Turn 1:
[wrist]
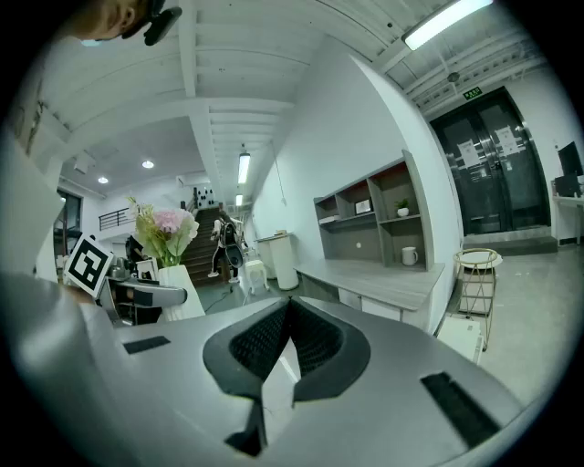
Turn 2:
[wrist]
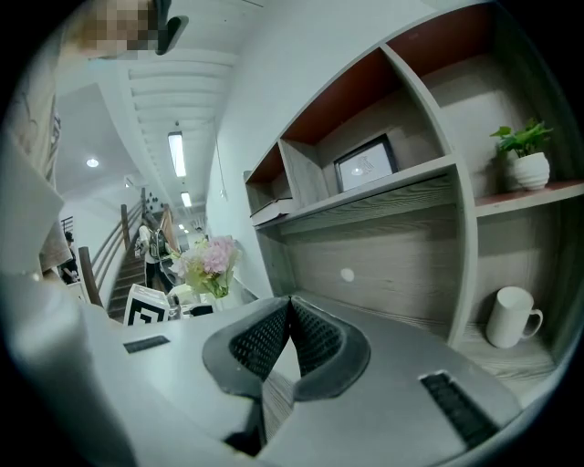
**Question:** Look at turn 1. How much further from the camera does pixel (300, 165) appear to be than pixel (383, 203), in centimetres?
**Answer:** 90

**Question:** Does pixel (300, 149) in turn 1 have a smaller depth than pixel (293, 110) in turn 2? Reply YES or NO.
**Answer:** NO.

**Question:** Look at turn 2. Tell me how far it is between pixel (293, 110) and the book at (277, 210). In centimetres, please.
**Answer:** 45

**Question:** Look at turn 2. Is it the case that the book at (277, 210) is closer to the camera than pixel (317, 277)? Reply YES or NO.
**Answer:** YES.

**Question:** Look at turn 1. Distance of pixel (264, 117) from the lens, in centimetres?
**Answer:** 180

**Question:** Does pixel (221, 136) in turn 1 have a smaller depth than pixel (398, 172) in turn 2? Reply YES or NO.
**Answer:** NO.

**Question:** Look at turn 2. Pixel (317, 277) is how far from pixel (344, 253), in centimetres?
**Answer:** 18

